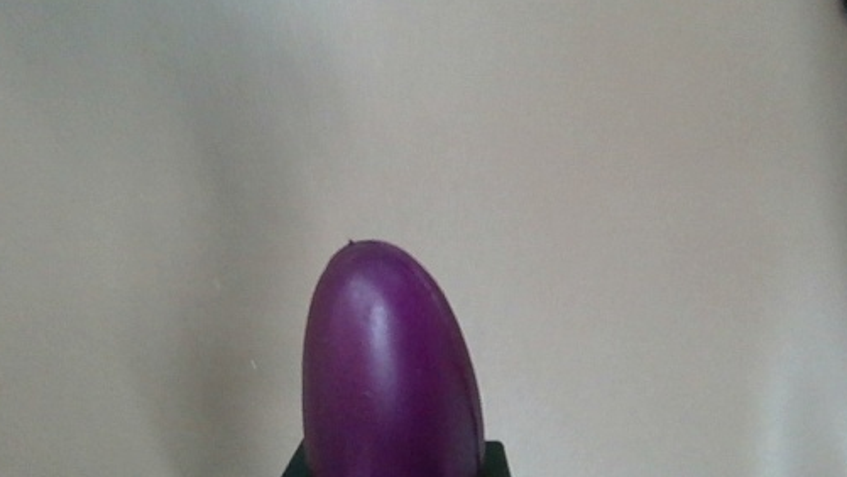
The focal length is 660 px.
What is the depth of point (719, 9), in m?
0.349
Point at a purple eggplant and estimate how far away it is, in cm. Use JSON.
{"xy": [391, 394], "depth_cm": 12.2}
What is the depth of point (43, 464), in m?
0.319
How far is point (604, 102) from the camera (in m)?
0.345
